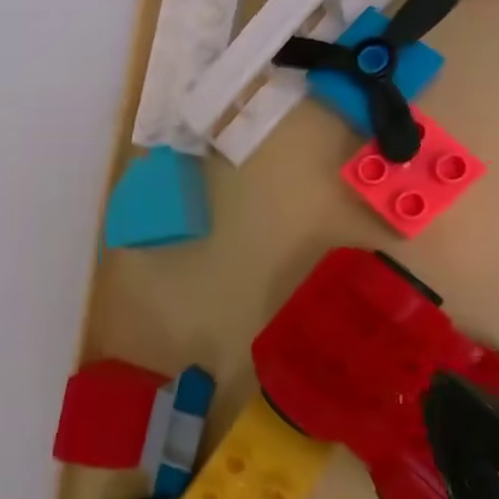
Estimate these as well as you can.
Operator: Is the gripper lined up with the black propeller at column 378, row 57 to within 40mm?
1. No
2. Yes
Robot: 1.
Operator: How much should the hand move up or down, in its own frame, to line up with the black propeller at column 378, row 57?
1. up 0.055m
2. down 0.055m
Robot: 1.
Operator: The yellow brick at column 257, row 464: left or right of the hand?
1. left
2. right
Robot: 2.
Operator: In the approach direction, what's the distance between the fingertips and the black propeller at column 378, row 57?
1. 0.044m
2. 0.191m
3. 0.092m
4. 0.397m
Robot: 3.
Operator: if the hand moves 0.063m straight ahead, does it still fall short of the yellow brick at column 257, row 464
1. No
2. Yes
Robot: 1.
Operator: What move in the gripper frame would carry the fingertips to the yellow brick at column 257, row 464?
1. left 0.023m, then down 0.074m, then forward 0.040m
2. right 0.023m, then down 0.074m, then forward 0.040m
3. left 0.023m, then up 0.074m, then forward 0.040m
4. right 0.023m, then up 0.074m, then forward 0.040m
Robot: 2.
